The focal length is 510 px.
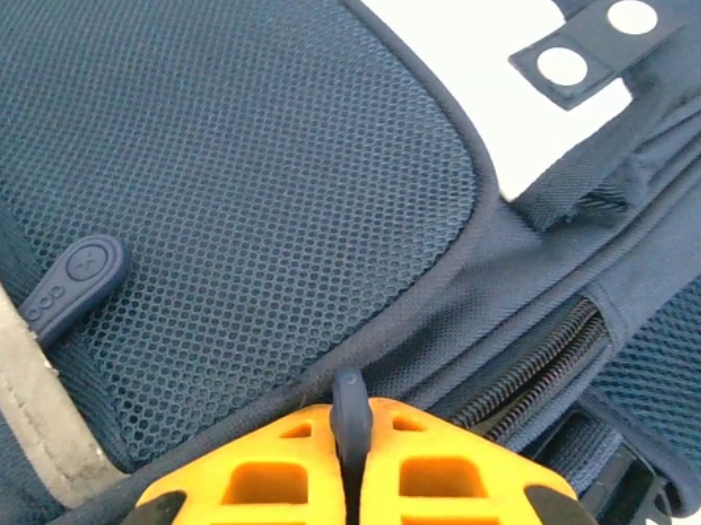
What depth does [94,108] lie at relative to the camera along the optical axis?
0.12 metres

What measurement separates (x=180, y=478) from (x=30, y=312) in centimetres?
5.0

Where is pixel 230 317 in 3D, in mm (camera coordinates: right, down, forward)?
(-23, 10, 98)

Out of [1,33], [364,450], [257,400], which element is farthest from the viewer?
[1,33]

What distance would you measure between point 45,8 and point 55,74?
0.89 inches

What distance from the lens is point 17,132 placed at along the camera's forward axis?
4.55 inches

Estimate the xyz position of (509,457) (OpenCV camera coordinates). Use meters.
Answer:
(0.022, 0.027, 0.072)

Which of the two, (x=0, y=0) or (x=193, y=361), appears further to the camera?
(x=0, y=0)

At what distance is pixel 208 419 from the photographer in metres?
0.09

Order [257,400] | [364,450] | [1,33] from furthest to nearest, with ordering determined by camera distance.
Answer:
1. [1,33]
2. [257,400]
3. [364,450]

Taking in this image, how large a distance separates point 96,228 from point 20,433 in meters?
0.04

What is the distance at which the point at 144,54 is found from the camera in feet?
0.40

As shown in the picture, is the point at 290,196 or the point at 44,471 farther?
the point at 290,196

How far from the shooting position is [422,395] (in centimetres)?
10.9

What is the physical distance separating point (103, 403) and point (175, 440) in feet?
0.05

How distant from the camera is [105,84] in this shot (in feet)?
0.39

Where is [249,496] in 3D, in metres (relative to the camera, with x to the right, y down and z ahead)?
(-0.014, 0.033, 0.074)

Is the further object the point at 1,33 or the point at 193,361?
the point at 1,33

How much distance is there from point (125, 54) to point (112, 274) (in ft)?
0.20

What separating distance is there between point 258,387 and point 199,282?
0.078 ft

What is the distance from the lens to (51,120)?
0.384ft

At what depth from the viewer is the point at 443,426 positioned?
82mm

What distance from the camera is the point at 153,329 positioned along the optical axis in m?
0.10
